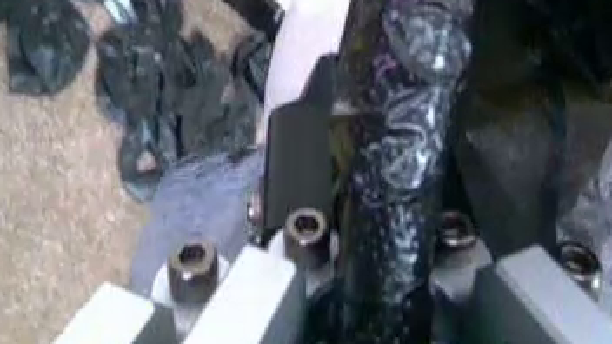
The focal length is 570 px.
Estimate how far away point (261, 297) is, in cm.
7.8
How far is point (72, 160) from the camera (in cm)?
48.2
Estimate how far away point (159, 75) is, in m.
0.558
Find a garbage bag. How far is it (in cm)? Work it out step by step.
Position in the image: (49, 35)
Endpoints: (7, 43), (89, 43)
Size in the image = 89 − 7 = 82 px
True size ≈ 6.7 cm
Distance = focal length × true size / size in the image = 570 × 6.7 / 82 = 46.6 cm
